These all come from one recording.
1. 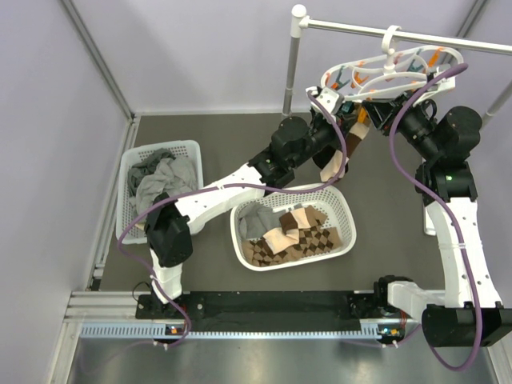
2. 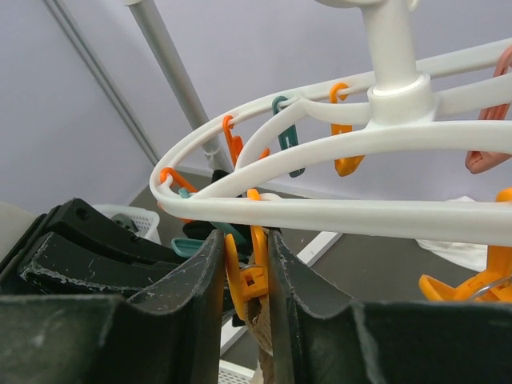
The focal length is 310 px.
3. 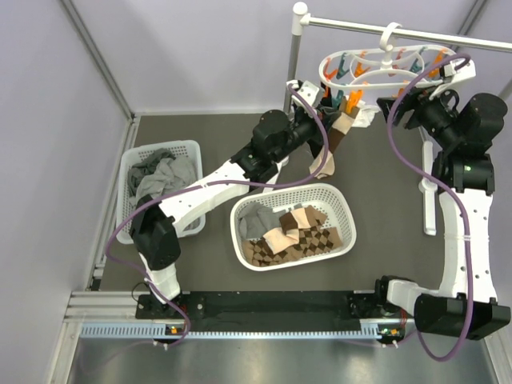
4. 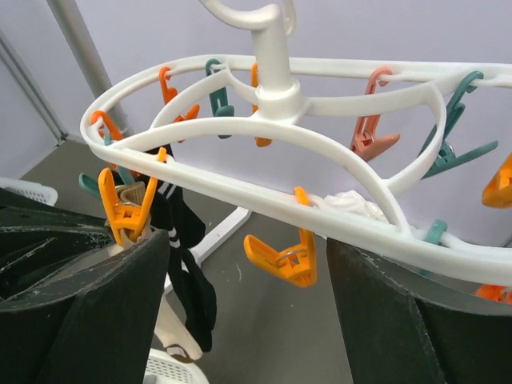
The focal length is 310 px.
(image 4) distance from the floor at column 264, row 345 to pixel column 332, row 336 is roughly 115 mm
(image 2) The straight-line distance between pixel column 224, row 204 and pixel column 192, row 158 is 842 mm.
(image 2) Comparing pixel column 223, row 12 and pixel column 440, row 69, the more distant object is pixel column 223, row 12.
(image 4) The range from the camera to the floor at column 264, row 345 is 522 mm.
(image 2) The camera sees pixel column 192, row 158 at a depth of 956 mm.
